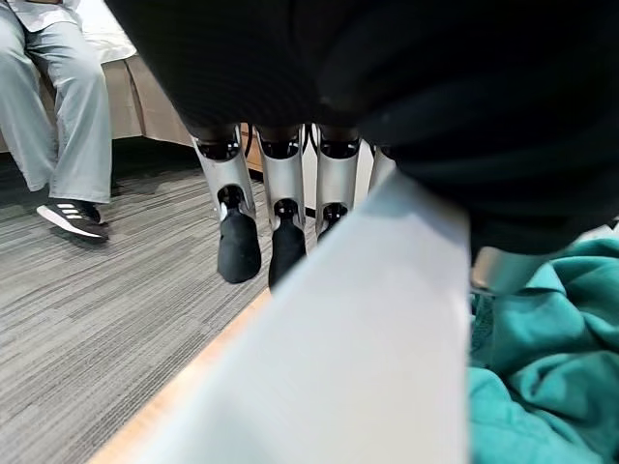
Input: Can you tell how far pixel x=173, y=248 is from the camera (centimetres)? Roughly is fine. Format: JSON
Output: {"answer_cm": 113}
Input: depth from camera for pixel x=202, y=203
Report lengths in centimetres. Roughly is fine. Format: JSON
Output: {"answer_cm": 144}
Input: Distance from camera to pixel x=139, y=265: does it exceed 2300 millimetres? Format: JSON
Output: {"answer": false}
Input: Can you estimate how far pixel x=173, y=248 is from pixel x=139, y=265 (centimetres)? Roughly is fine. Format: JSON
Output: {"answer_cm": 13}
